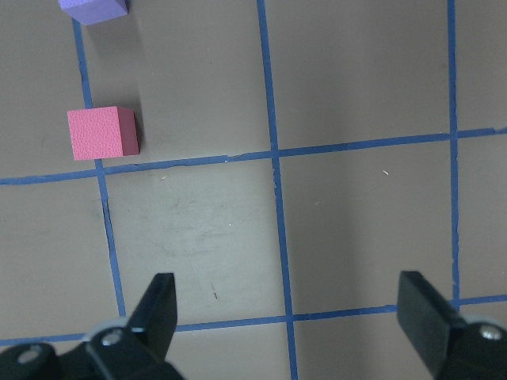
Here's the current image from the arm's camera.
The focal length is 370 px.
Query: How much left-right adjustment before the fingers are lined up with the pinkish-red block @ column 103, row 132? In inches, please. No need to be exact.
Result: Best guess: 8 inches left.
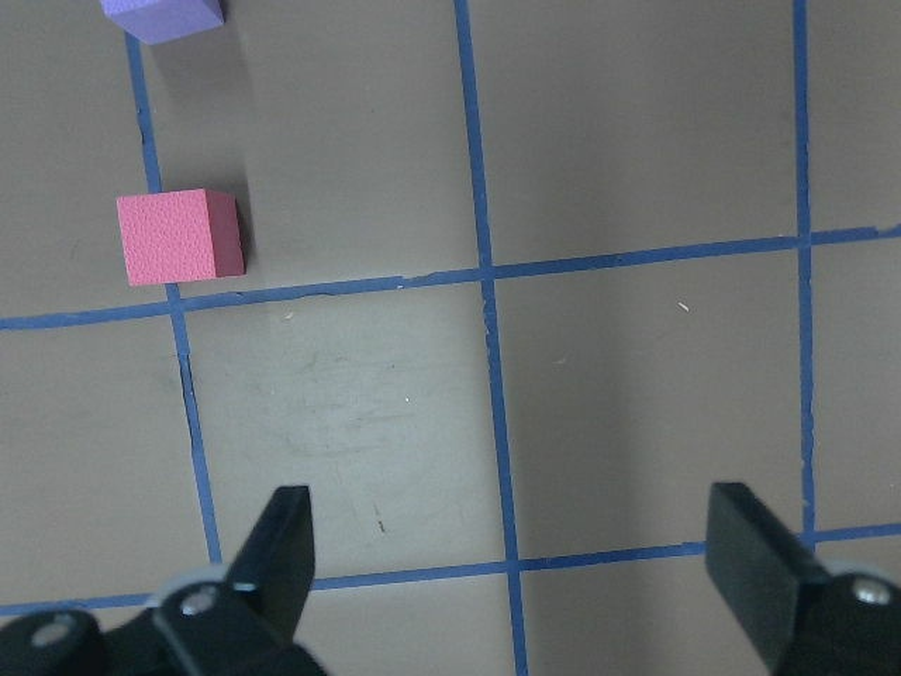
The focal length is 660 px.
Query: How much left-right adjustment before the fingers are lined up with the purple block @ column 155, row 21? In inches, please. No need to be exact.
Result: Best guess: 9 inches left.
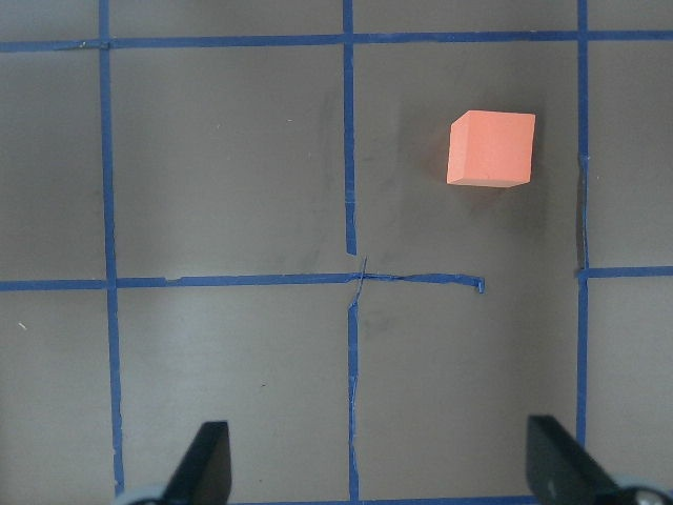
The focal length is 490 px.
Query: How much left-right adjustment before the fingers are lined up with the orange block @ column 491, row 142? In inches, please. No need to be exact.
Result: Best guess: 5 inches right.
